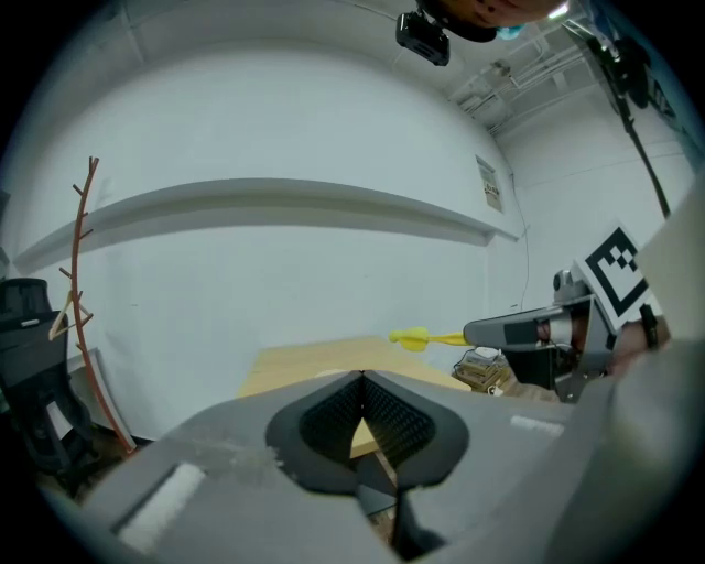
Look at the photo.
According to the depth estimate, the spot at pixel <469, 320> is 48.2 in from the camera.
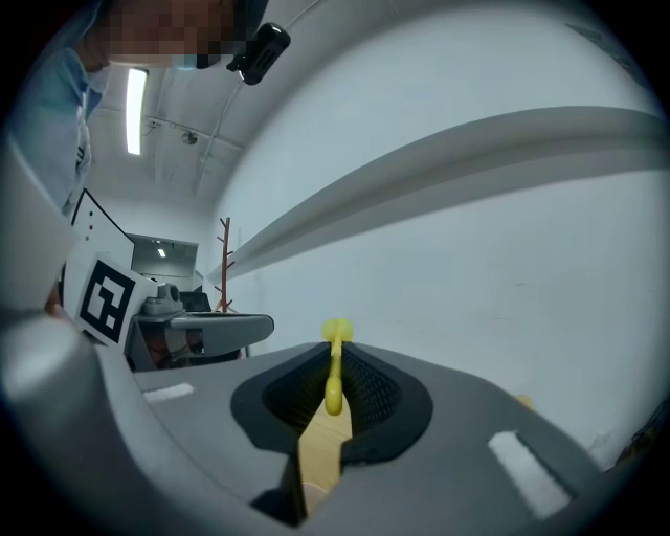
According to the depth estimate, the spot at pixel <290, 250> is 34.7 in from the camera.
